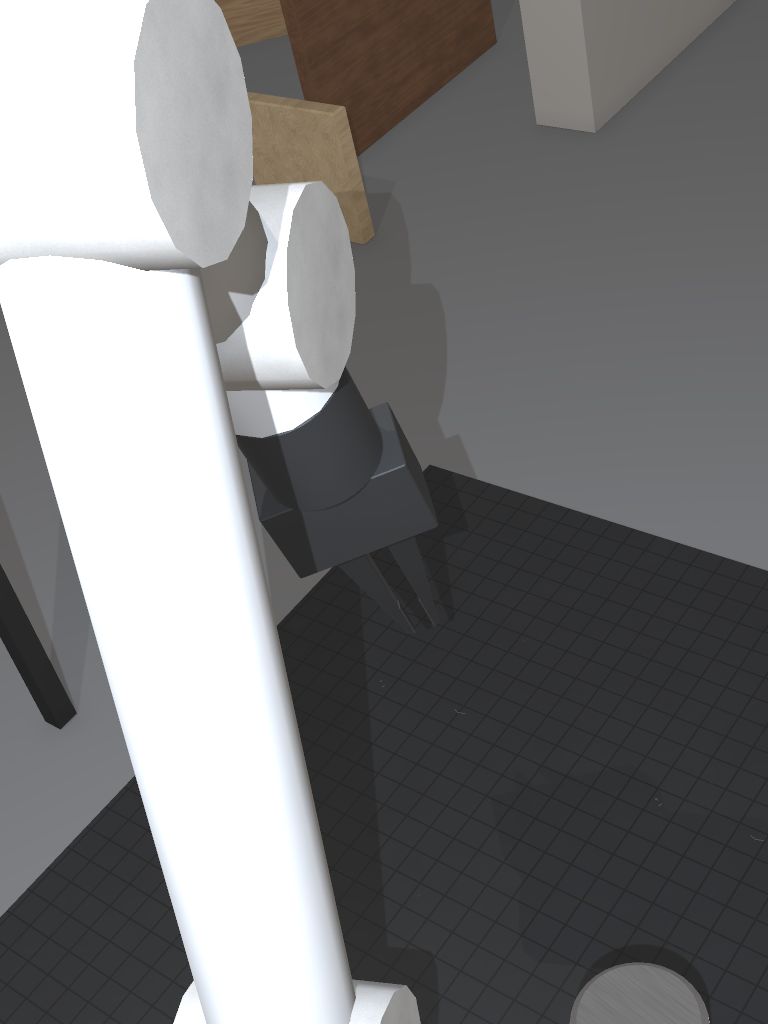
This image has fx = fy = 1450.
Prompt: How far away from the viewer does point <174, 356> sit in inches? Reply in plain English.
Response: It's 20.5 inches away.

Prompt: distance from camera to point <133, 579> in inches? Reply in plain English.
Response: Somewhere near 21.8 inches.

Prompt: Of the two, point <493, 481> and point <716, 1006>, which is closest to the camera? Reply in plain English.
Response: Point <716, 1006> is closest.

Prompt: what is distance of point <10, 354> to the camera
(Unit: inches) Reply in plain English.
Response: Close to 115.7 inches.

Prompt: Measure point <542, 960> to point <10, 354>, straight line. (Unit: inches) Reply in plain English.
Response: Just about 89.1 inches.

